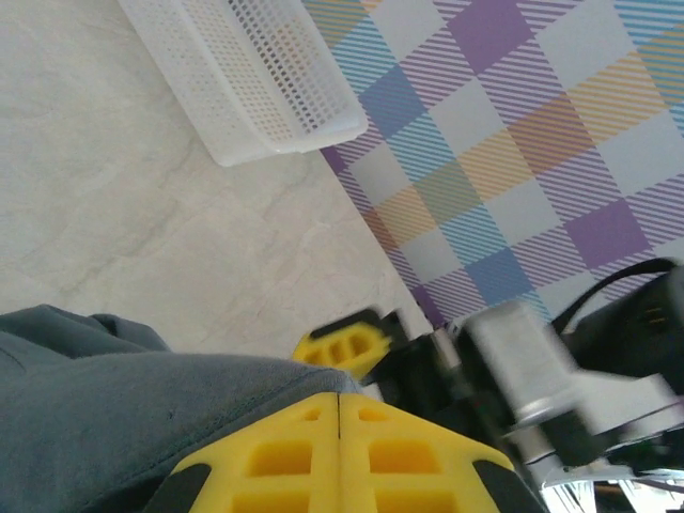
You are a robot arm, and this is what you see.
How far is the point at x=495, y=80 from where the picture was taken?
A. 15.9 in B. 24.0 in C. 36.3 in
B
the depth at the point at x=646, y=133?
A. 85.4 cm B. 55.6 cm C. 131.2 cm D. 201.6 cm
B
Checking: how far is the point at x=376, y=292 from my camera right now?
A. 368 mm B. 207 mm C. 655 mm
C
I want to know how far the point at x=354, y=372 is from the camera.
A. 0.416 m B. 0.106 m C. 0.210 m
C
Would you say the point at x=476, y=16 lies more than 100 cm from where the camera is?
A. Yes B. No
B
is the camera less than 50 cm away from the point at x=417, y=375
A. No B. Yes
B
